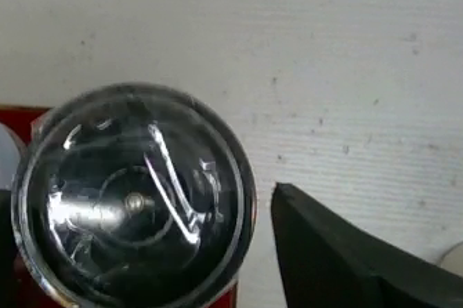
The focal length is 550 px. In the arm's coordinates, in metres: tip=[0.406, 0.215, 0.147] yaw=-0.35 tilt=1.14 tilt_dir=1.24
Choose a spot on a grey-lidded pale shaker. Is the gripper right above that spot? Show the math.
Grey-lidded pale shaker: pixel (134, 205)
Where the gripper would land: (144, 199)
Offset right in the picture ~ -0.002 m
Offset up in the picture ~ -0.003 m
Picture right, in the arm's axes = (cos(yaw), sin(yaw)) = (cos(-0.35), sin(-0.35)) = (0.939, -0.343)
Picture up, in the arm's axes = (-sin(yaw), cos(yaw)) = (0.343, 0.939)
Move = offset right * picture right + offset up * picture up = -0.002 * (0.939, -0.343) + (-0.003) * (0.343, 0.939) = (-0.003, -0.002) m
Target = tip + move = (0.406, 0.215) + (-0.003, -0.002) = (0.403, 0.213) m
Length of the move = sqrt((-0.003)**2 + (-0.002)**2) = 0.004 m
Lined up (within 0.02 m)? 0.004 < 0.02, so yes
